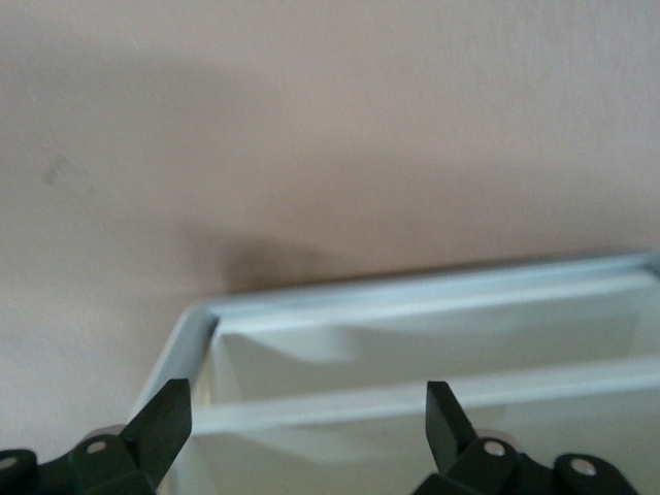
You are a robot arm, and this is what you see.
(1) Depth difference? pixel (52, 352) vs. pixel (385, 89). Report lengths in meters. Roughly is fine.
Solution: The camera's distance to pixel (52, 352) is greater than its distance to pixel (385, 89) by 0.08 metres.
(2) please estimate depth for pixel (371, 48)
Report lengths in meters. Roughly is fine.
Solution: Along the camera's viewing axis, pixel (371, 48) is 0.19 metres out.
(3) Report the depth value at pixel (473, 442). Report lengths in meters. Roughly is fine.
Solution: The picture puts pixel (473, 442) at a depth of 0.11 metres.
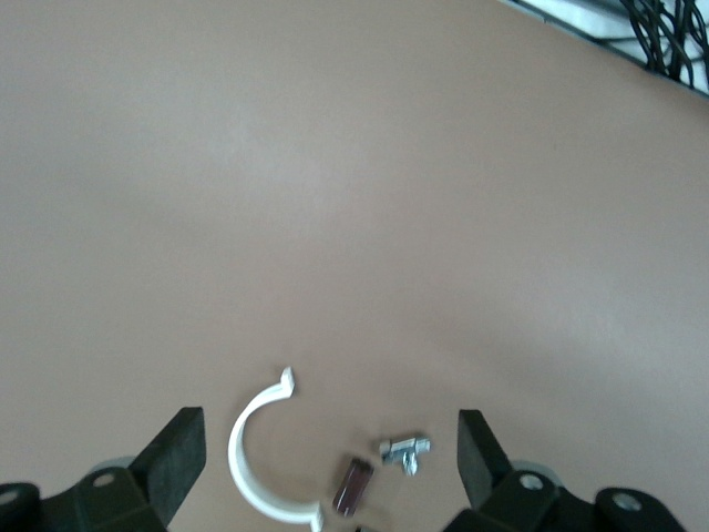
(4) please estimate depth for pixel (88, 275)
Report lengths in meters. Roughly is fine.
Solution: Along the camera's viewing axis, pixel (88, 275) is 0.53 metres out.
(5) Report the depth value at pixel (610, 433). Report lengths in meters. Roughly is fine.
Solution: The picture puts pixel (610, 433) at a depth of 0.50 metres.
